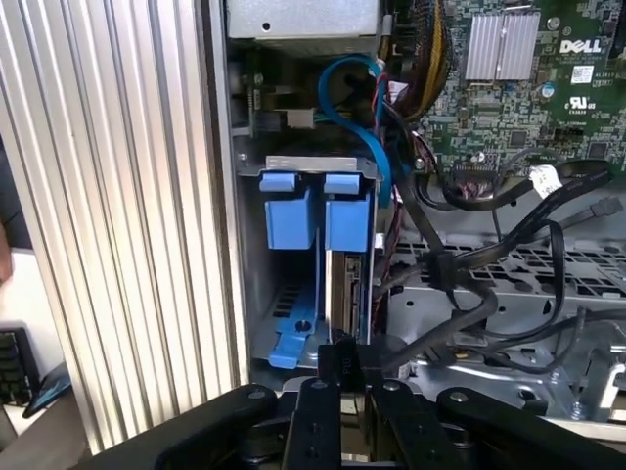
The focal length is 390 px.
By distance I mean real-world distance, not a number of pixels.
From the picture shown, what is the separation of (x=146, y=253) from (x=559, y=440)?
393mm

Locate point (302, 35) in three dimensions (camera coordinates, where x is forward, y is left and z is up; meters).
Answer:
(0.158, 0.005, 0.084)

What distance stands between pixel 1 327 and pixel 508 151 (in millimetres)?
754

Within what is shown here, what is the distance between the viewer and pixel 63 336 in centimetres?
46.2

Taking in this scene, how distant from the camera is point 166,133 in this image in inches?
13.98

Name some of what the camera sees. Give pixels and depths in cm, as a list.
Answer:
- disk (345, 293): 21.2 cm

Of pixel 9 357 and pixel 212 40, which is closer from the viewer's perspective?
pixel 212 40

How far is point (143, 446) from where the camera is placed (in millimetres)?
85

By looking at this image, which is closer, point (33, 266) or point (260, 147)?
point (260, 147)

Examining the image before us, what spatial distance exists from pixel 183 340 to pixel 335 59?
13.39 inches

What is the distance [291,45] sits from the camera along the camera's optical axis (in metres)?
0.180

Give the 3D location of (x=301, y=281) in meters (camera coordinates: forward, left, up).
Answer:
(0.320, 0.010, -0.035)

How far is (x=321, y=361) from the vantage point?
13.8 centimetres

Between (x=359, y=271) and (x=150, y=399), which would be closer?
(x=359, y=271)

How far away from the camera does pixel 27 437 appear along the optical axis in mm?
503

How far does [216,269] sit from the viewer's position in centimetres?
39.5

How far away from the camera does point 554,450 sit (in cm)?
8.1

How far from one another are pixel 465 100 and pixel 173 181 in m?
0.267
